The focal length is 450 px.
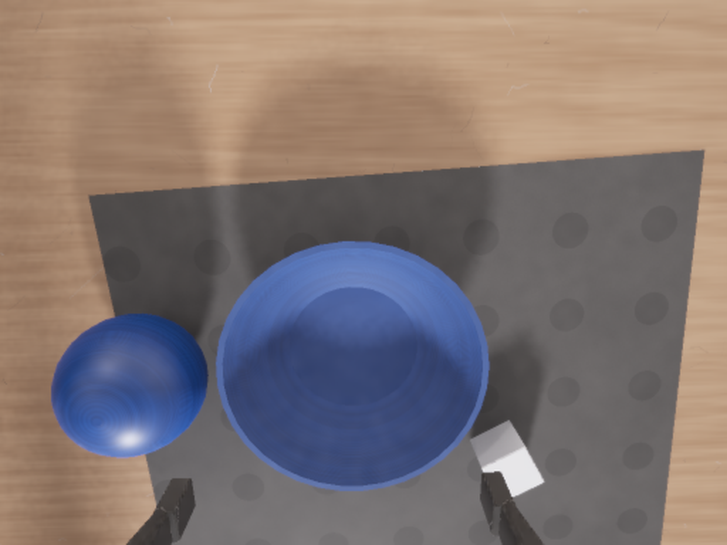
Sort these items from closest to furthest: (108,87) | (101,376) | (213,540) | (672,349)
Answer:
1. (101,376)
2. (108,87)
3. (672,349)
4. (213,540)

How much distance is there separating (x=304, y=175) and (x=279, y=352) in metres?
0.095

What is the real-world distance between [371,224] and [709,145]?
177 millimetres

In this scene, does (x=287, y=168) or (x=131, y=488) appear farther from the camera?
(x=131, y=488)

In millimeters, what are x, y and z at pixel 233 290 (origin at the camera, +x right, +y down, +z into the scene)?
(-70, 10, 242)

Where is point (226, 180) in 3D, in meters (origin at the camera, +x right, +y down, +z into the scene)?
(-0.069, -0.046, 0.228)

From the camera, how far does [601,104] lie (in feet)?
0.735

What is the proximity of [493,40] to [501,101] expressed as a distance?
1.11 inches

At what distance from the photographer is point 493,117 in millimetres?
224

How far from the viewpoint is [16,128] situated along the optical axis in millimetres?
220

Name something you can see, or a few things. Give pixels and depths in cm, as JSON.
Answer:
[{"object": "bowl", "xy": [352, 366], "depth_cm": 25.0}, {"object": "block", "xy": [507, 457], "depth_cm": 24.2}, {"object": "ball", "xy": [129, 385], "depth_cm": 18.7}]

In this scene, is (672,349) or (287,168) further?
(672,349)

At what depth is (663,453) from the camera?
27.4 centimetres

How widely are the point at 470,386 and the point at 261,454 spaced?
4.33 inches

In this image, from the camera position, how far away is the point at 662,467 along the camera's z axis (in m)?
0.277

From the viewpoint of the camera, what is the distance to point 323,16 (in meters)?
0.211

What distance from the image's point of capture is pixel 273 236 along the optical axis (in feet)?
0.772

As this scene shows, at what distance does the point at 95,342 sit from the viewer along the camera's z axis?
0.636 ft
